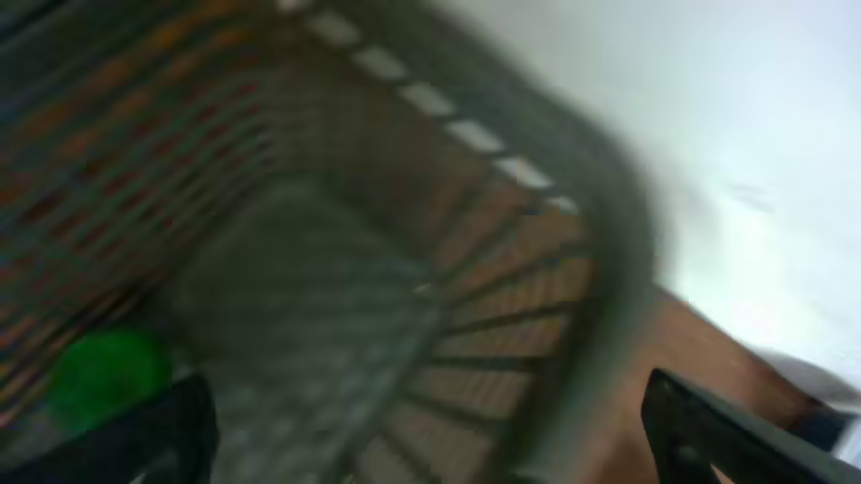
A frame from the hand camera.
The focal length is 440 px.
Query: Lateral offset, tool tip to the basket seen at x=300, y=167?
Result: The horizontal offset in the image from the tool tip to the basket seen at x=300, y=167 is 12.7 cm left.
Query: Advance the TCP 50 cm along its approach direction: would it remain short of the basket seen at x=300, y=167? True or false?
Result: false
